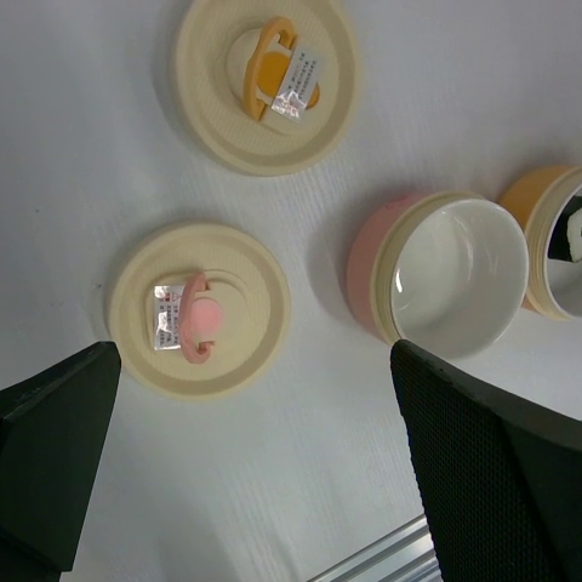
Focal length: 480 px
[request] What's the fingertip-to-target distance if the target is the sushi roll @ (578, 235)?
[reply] 322 millimeters
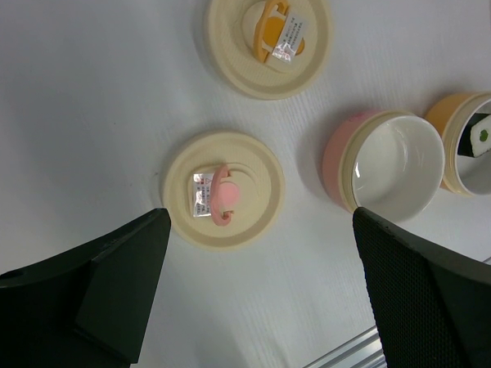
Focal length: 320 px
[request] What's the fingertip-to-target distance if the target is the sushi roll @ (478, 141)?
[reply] 322 millimeters
